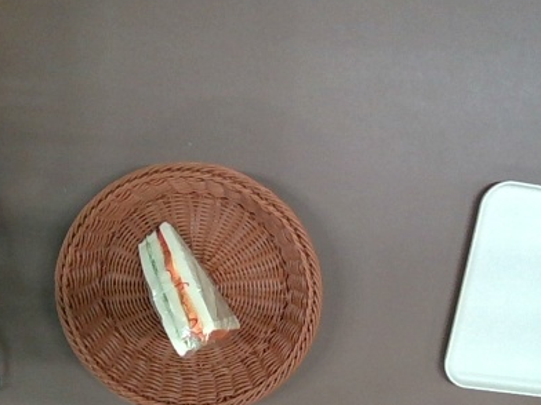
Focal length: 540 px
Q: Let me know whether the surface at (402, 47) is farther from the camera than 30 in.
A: No.
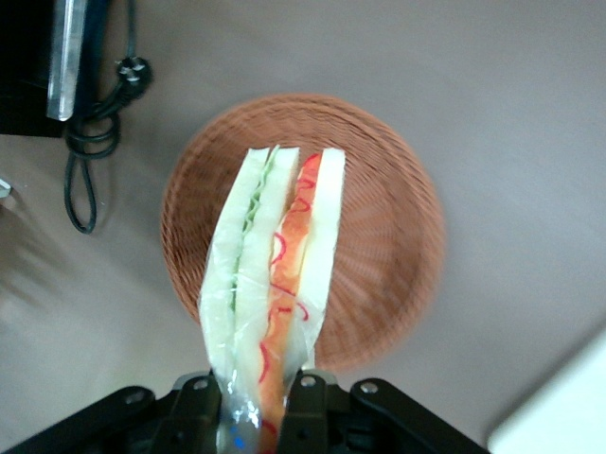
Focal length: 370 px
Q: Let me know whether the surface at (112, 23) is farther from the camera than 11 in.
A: Yes.
